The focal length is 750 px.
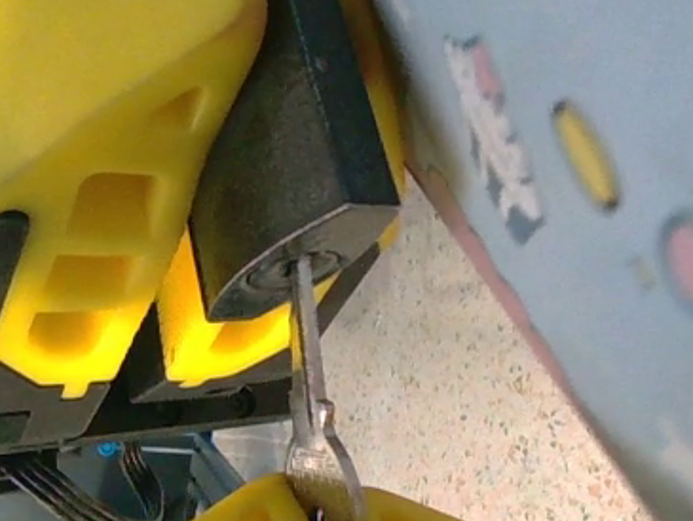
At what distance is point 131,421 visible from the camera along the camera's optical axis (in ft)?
0.433

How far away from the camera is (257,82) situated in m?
0.082

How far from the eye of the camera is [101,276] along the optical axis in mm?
93

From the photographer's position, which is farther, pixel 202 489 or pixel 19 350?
pixel 202 489

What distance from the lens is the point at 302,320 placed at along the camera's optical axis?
0.285ft

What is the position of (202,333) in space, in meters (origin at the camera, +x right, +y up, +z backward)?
(-0.021, -0.011, -0.109)

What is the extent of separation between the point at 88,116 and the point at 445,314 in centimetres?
25.5

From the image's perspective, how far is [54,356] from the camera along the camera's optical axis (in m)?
0.100

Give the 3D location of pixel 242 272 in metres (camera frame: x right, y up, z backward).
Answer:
(-0.012, -0.001, -0.084)

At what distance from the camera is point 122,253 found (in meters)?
0.091

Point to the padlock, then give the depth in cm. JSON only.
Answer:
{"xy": [295, 137], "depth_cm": 7.8}

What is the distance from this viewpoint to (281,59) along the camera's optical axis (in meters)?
0.080

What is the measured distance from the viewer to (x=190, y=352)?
112mm

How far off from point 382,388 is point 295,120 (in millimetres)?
300

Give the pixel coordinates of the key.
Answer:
(308, 375)

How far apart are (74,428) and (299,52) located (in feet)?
0.238

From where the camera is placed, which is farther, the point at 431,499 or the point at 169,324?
the point at 431,499

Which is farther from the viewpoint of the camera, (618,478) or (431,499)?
(431,499)

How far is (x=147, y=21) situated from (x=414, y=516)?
0.061 meters
